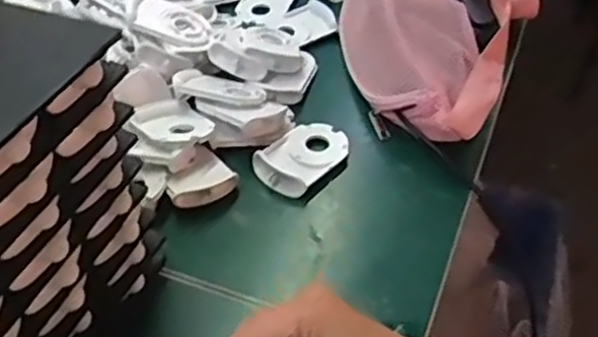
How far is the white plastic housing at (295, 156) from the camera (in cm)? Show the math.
Opposite edges: (263, 183), (344, 132)
Actual size ≈ 8.5 cm
Size in pixels = √((344 - 263)² + (183 - 132)²) = 96 px
Focal length ≈ 700 px
Distance from the camera = focal length × actual size / size in pixels = 700 × 8.5 / 96 = 62.0 cm
